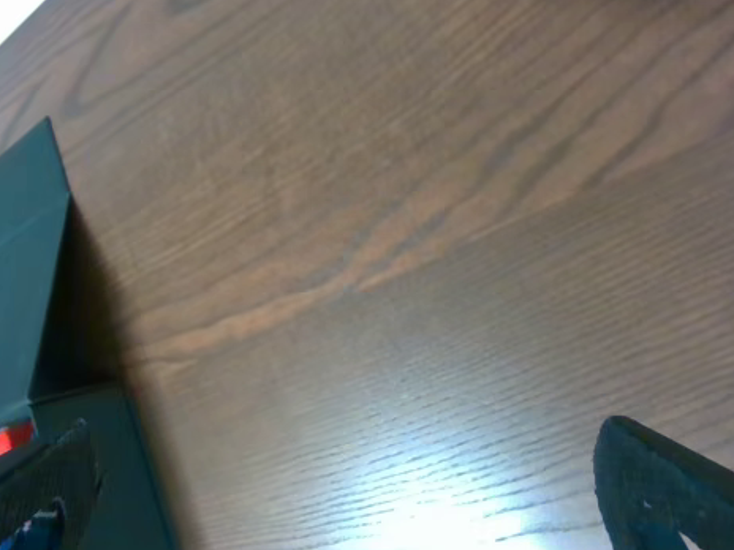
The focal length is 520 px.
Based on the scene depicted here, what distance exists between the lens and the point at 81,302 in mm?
424

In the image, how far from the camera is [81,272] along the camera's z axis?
423 millimetres

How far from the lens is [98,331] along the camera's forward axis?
1.364 ft

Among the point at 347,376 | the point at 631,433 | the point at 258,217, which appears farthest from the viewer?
the point at 258,217

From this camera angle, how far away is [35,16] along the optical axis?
44.1 centimetres

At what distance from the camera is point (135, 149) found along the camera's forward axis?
1.301 feet

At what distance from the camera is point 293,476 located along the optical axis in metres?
0.347

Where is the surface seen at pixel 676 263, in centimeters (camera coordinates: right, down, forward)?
(15.3, -0.6, 26.1)

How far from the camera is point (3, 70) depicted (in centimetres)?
45.8

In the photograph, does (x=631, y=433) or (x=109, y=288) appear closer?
(x=631, y=433)

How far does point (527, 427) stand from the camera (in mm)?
289

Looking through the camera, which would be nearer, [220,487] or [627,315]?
[627,315]

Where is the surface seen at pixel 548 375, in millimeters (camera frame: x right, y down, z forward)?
(98, 55, 285)

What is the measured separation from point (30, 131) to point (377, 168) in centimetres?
34.0

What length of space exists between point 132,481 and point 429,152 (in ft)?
1.031

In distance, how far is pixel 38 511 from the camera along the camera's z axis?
7.5 centimetres

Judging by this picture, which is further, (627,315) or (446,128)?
(446,128)

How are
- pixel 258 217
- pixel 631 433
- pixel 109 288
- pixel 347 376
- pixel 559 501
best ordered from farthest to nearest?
pixel 109 288
pixel 258 217
pixel 347 376
pixel 559 501
pixel 631 433

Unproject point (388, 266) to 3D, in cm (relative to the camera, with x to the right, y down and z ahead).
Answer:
(1.3, -0.5, 31.8)

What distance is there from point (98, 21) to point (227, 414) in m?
0.338

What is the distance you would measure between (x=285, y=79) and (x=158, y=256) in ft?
0.542

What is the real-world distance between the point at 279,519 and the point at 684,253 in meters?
0.296

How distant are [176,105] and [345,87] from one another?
5.57 inches
